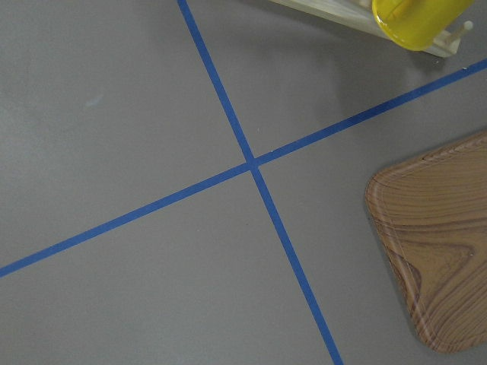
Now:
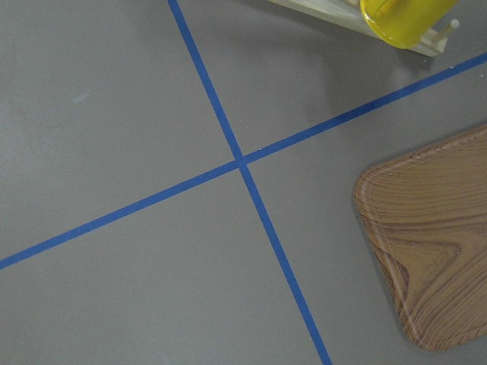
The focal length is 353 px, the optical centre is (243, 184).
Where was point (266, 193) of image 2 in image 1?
[278, 195]
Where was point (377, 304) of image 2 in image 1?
[389, 306]
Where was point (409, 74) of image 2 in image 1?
[422, 75]
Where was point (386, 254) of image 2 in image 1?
[398, 256]
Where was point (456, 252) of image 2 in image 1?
[470, 254]
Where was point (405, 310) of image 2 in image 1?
[418, 312]
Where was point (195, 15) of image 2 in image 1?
[207, 18]
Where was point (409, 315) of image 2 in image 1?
[422, 316]
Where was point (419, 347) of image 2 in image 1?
[431, 348]
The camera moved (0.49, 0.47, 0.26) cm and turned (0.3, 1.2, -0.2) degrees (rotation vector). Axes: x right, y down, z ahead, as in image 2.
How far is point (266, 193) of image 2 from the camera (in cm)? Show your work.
In image 1: (278, 195)
Lens distortion: small
Without the rotation = (278, 195) rotated by (-0.3, -1.2, 0.2) degrees = (271, 197)
Shift in x = 271 − 266 = 5 px, too small to triangulate
Estimated depth ≈ 40.6 cm
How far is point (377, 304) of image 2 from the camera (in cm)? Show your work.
In image 1: (389, 306)
Lens distortion: small
Without the rotation = (389, 306) rotated by (-0.3, -1.2, 0.2) degrees = (380, 308)
Shift in y = 308 − 304 = 4 px, too small to triangulate
Estimated depth ≈ 40.3 cm
